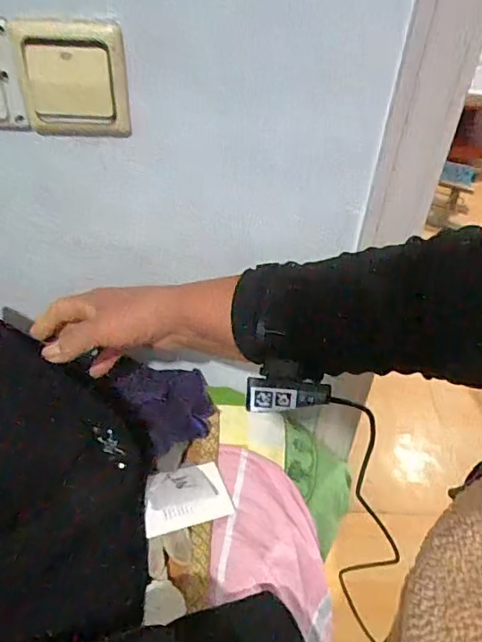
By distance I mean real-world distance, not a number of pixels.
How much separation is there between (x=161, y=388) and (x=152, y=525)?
0.154m

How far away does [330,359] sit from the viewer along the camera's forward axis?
0.417 metres

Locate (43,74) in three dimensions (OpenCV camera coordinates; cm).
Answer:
(-16.6, -20.7, 43.7)

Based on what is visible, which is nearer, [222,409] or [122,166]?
[122,166]

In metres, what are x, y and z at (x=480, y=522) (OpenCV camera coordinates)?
(0.105, 0.089, 0.229)

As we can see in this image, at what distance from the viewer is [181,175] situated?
1.670 feet

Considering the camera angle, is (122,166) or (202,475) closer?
(122,166)

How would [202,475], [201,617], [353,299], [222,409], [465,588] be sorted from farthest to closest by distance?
1. [222,409]
2. [202,475]
3. [201,617]
4. [353,299]
5. [465,588]

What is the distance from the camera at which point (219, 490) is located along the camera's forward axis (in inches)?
23.14

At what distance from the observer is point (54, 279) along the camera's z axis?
59.5cm

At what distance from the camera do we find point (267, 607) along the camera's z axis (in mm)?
510

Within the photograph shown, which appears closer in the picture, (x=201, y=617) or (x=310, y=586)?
(x=201, y=617)

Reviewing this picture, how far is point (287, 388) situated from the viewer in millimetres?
429

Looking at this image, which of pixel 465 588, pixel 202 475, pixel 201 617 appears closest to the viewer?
pixel 465 588

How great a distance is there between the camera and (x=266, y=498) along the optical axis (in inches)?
24.06

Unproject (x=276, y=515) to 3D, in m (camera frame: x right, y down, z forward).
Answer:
(0.042, 0.226, 0.603)

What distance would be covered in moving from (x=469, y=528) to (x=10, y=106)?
1.551 ft

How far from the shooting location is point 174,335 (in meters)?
0.444

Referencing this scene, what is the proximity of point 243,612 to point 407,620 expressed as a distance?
295 millimetres

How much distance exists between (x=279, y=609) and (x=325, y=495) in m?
0.204

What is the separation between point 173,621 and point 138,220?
38.7cm

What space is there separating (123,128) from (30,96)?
0.081 meters

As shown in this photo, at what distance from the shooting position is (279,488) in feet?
2.057
